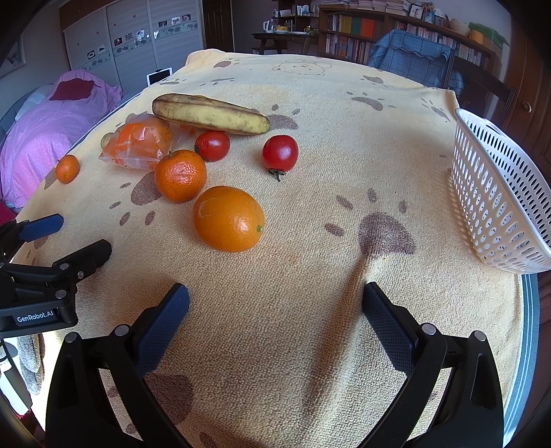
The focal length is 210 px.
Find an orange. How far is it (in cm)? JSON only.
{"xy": [228, 218], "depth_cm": 10.3}
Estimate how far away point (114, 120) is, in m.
0.248
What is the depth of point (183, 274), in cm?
11.8
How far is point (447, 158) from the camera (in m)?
0.179
